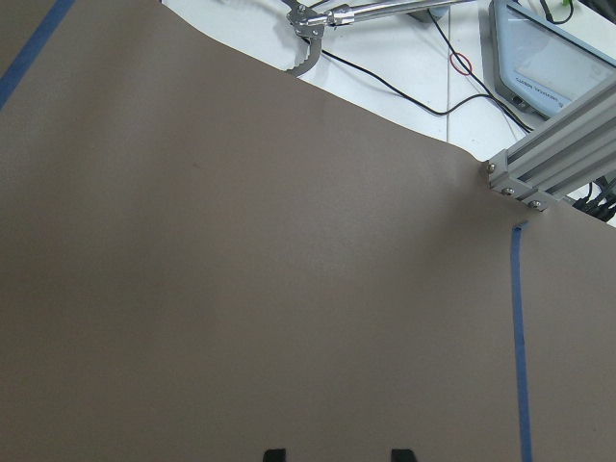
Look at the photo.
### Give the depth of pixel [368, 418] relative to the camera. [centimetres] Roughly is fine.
~28 cm

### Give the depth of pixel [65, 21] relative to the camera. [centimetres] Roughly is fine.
~31 cm

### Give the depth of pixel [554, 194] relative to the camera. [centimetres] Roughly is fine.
~40 cm

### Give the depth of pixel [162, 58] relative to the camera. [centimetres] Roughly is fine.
~33 cm

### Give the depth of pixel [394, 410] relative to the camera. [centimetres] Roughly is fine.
~29 cm

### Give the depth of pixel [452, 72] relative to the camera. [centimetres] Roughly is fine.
~66 cm

